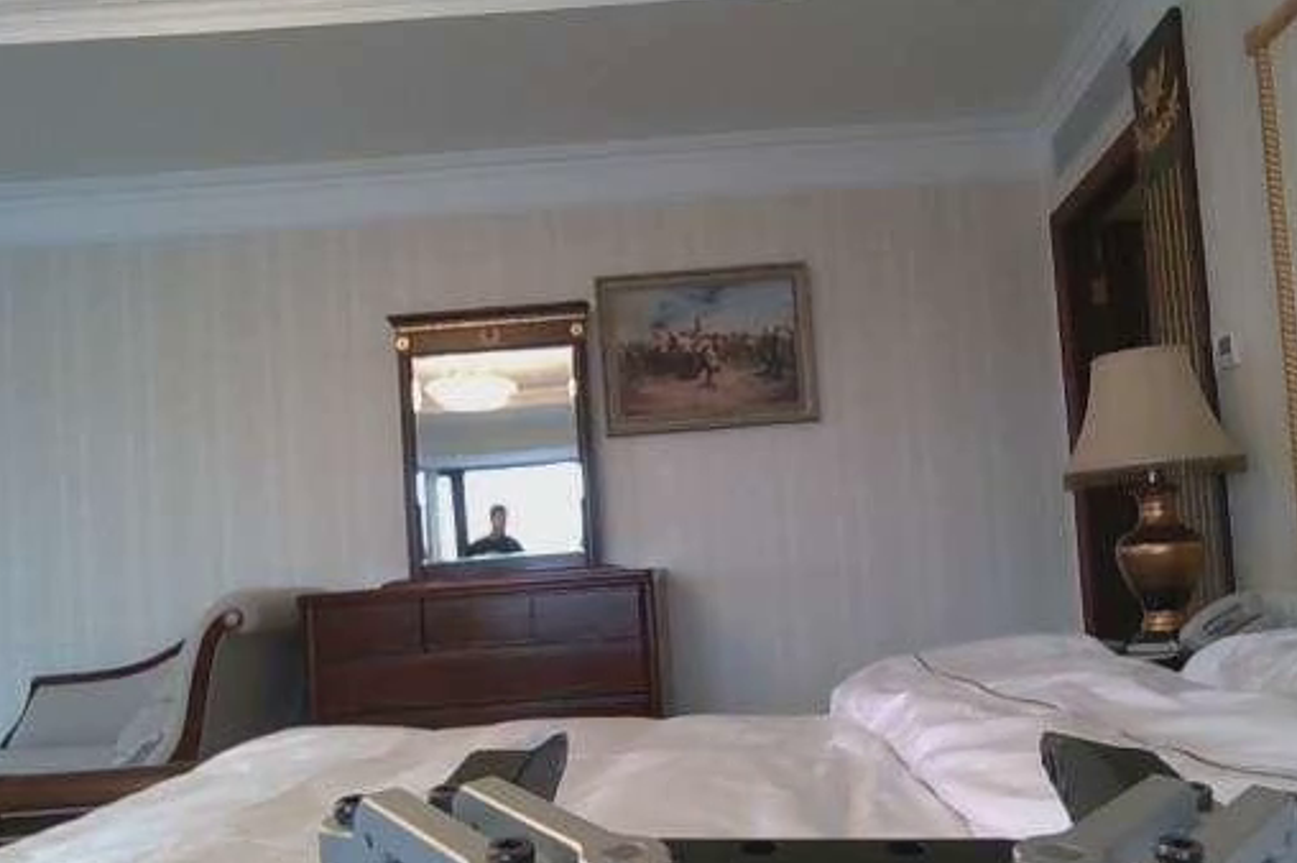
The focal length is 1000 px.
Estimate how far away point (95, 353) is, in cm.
371.5
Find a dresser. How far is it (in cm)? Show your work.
Position in the image: (519, 644)
Opposite edges: (307, 657), (658, 640)
Size in pixels = sqrt((658 - 307)^2 + (657 - 640)^2) = 351 px
True size: about 114.7 cm
Distance from the camera = focal length * true size / size in pixels = 1000 * 114.7 / 351 = 326.8 cm
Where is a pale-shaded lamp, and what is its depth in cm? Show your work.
Position in the image: (1147, 425)
Opposite edges: (1104, 355), (1201, 574)
Size in pixels = sqrt((1201 - 1104)^2 + (574 - 355)^2) = 240 px
True size: about 58.6 cm
Distance from the camera = focal length * true size / size in pixels = 1000 * 58.6 / 240 = 244.2 cm
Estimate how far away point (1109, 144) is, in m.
3.146
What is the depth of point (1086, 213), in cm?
347.9
